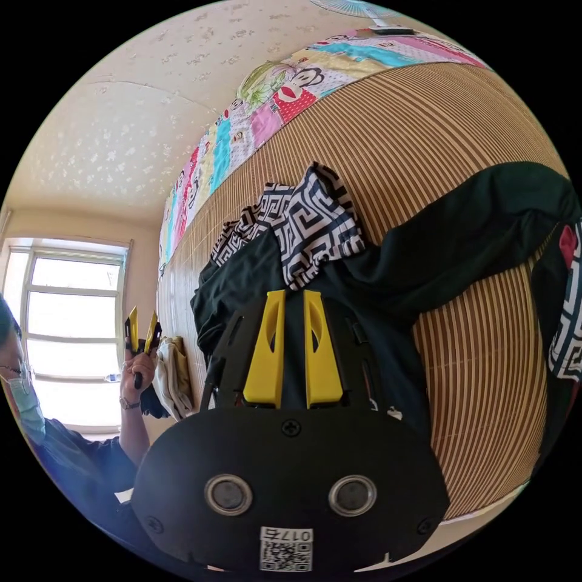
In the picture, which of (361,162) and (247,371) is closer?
(247,371)

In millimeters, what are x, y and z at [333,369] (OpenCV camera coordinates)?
(19, 31, 69)

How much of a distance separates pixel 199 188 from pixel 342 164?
0.662m

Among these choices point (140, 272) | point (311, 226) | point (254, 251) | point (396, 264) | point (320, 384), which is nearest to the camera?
point (320, 384)

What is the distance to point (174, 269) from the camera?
689 mm

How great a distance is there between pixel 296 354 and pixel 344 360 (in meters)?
0.172

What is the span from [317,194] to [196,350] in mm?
529

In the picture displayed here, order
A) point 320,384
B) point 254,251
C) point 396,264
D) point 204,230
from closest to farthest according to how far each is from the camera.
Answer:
1. point 320,384
2. point 396,264
3. point 254,251
4. point 204,230

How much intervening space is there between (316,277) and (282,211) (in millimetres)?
125

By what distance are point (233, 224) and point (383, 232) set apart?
12.56 inches

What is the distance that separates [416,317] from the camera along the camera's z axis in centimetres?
14.2

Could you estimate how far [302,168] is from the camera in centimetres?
23.9

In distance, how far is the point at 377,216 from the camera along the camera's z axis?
168 millimetres

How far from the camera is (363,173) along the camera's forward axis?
175mm

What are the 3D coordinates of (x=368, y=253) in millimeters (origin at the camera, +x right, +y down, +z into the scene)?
(77, -45, 155)

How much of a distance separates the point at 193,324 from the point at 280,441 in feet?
1.773

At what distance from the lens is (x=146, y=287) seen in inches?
49.71

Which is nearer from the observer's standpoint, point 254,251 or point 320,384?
point 320,384

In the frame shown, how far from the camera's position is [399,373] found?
138mm

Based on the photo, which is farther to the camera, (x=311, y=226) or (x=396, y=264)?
(x=311, y=226)

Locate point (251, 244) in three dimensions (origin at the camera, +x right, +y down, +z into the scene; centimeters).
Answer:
(-6.8, -9.5, 28.4)

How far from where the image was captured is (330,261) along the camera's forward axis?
18.2cm

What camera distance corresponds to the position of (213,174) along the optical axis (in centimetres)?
49.6
